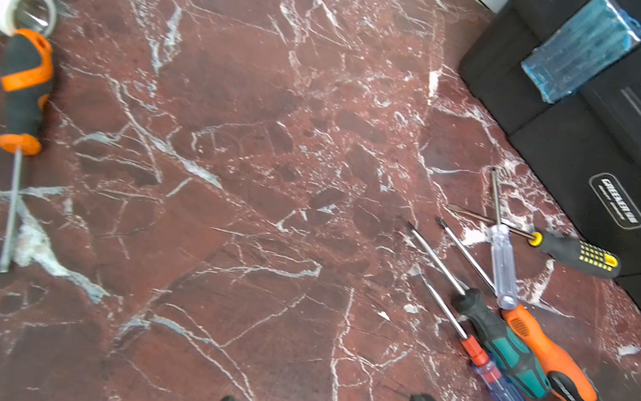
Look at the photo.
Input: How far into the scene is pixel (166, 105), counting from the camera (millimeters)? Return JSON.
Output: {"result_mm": 265}
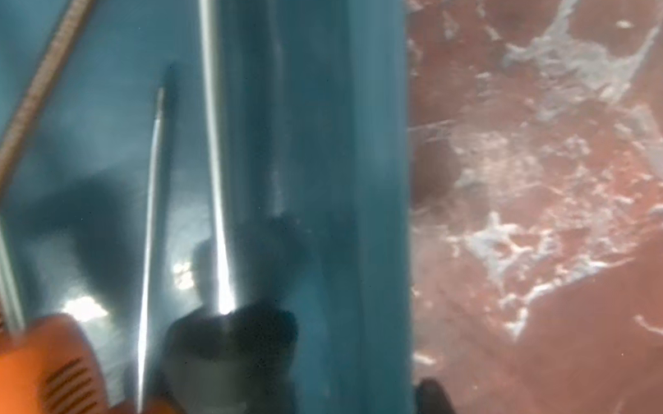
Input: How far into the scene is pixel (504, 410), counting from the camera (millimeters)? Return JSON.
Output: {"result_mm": 162}
